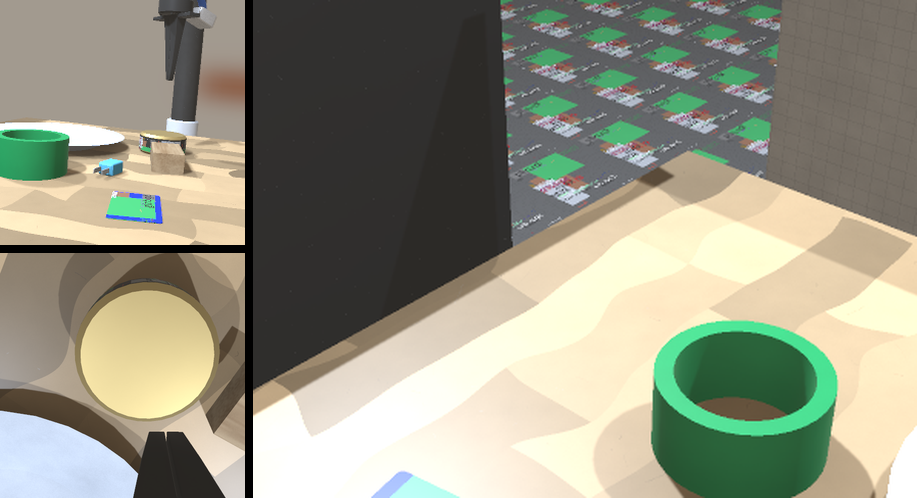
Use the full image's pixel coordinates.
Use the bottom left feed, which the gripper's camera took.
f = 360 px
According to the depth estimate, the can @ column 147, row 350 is 8.2 in from the camera.
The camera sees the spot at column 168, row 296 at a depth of 7.8 in.
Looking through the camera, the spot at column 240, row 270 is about 8.9 in away.
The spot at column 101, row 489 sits 10.6 in from the camera.
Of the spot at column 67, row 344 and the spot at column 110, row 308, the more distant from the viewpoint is the spot at column 67, row 344.
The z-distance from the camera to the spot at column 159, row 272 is 9.0 in.
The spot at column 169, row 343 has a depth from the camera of 8.2 in.
